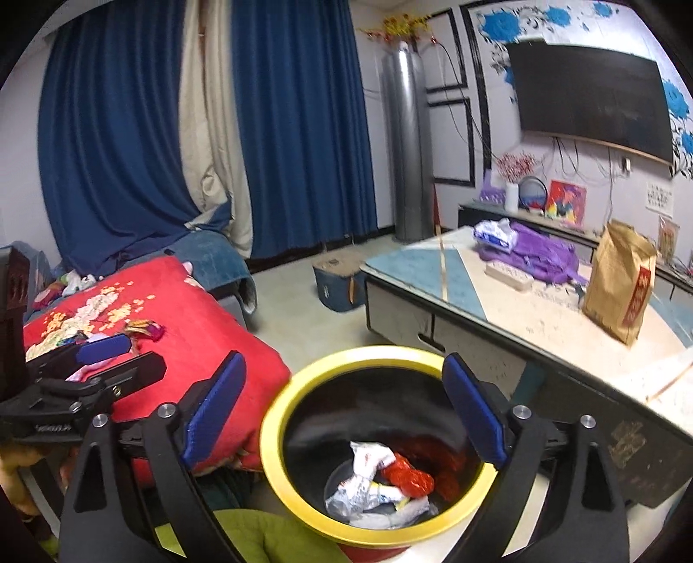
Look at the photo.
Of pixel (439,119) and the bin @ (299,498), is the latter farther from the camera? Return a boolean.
false
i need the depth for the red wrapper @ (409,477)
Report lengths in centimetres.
33.8 centimetres
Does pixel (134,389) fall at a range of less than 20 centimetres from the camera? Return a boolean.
true
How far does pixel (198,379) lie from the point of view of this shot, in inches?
9.9 inches
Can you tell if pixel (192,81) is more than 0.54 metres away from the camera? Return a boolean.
true
